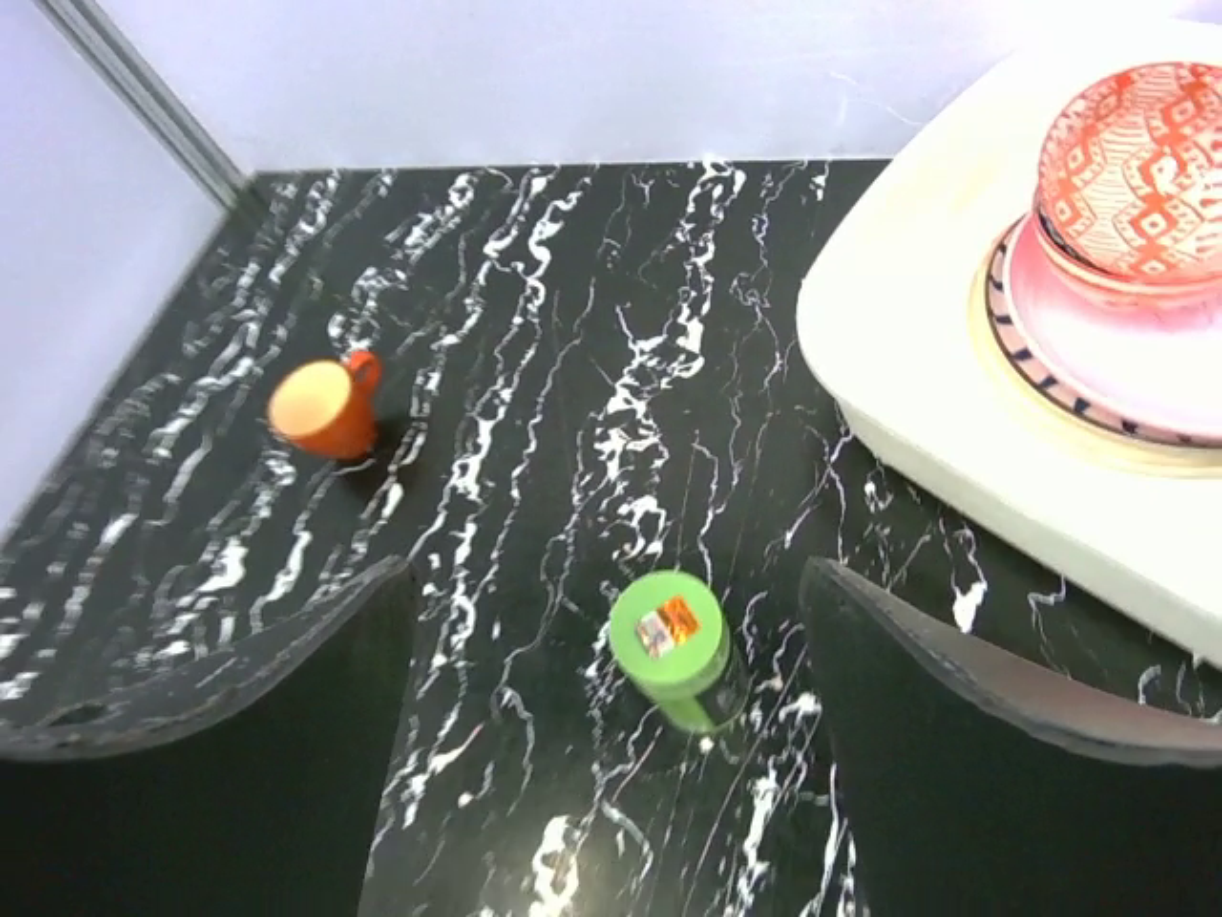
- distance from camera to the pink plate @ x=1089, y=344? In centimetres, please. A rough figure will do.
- approximately 41 cm
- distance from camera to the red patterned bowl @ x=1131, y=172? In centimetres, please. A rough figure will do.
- approximately 40 cm
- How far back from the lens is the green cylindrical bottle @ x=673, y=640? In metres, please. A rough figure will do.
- approximately 0.31 m
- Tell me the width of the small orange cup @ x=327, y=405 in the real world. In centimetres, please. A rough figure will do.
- approximately 7 cm
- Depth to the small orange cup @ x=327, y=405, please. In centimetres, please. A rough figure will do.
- approximately 51 cm
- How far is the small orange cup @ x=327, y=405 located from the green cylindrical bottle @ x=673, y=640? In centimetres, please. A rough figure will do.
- approximately 32 cm
